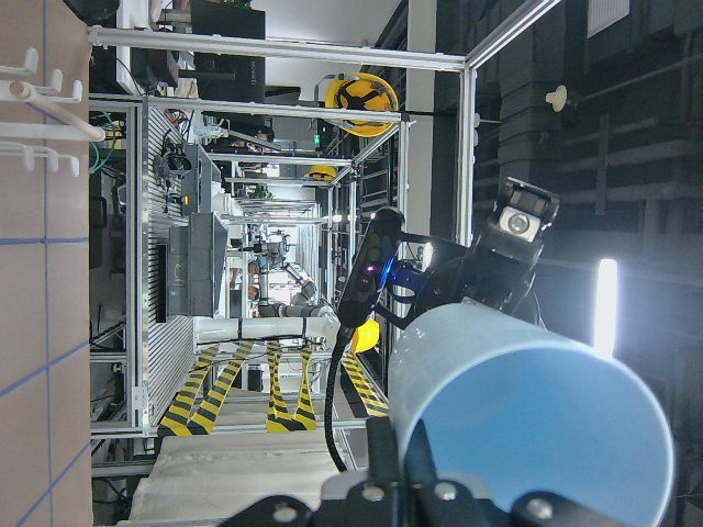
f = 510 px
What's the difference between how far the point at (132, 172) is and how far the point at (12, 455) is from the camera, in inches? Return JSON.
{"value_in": 34.4}
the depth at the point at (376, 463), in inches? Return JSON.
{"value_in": 5.0}
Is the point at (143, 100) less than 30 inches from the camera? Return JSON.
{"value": false}
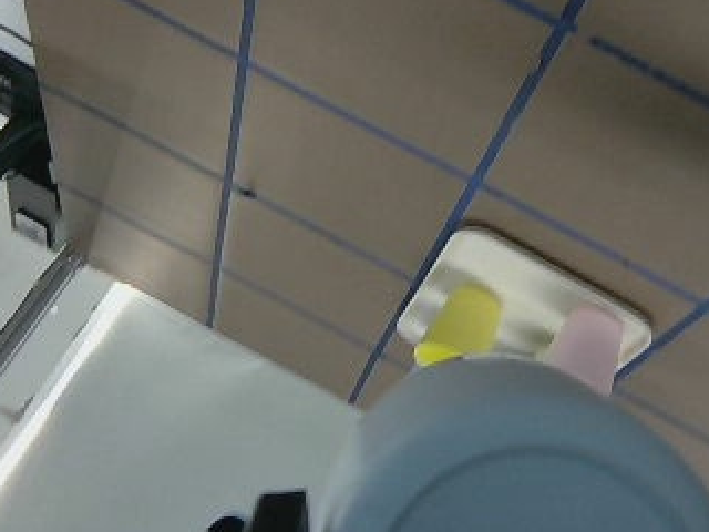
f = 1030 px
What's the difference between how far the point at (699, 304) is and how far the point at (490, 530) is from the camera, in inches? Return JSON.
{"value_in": 30.5}
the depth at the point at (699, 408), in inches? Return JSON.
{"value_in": 42.9}
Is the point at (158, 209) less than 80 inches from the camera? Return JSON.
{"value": true}
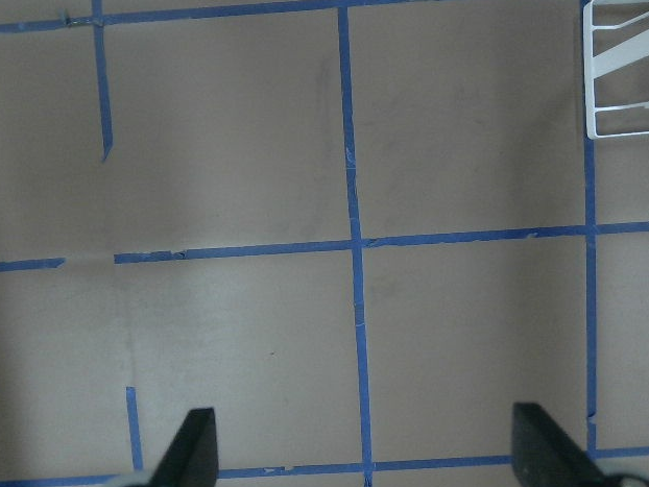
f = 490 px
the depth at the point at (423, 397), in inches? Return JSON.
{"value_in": 20.0}
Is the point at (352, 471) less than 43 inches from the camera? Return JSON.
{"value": true}
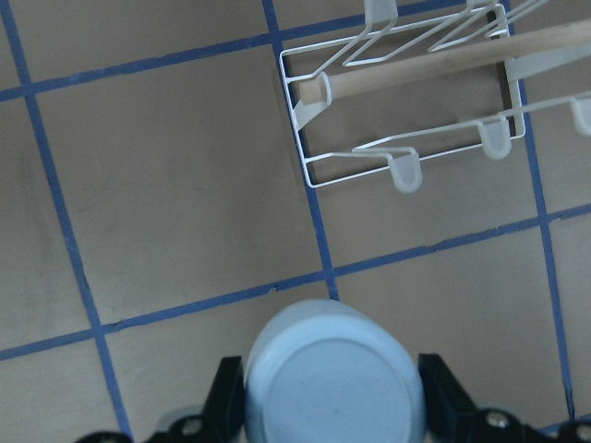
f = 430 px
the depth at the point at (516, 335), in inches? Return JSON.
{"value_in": 18.5}
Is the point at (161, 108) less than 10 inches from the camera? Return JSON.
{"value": false}
